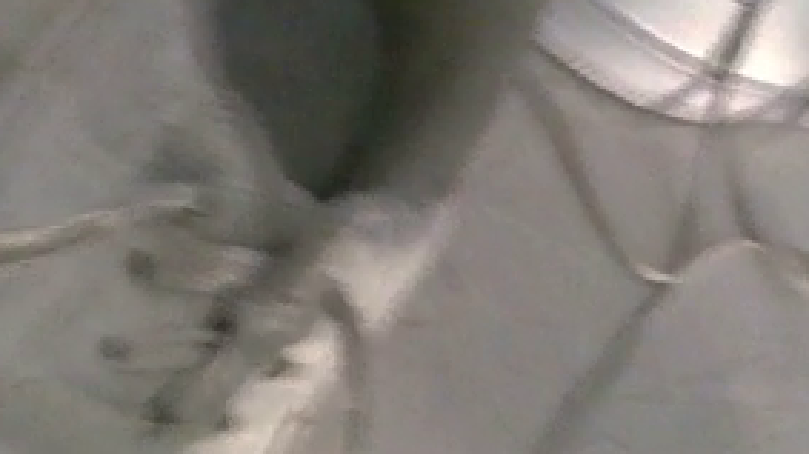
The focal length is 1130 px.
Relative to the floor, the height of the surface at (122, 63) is 9.0 cm.
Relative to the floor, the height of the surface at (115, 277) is 9.3 cm.
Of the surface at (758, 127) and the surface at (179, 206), the surface at (758, 127) is lower.
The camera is 25.0 cm above the floor.
